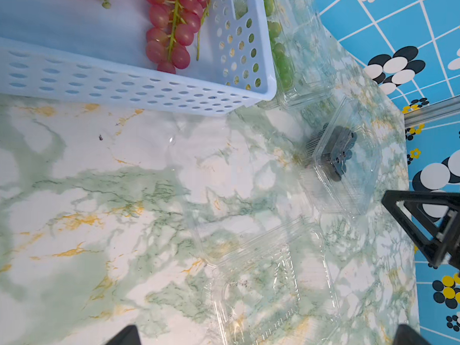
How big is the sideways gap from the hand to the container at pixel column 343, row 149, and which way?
13.2 centimetres to the right, more or less.

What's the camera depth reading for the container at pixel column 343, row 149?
Close to 42.3 centimetres.

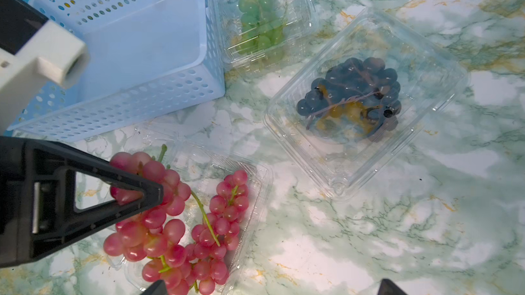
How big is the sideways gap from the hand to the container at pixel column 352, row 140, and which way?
10.6 centimetres to the right, more or less.

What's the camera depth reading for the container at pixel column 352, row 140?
Close to 27.3 centimetres.

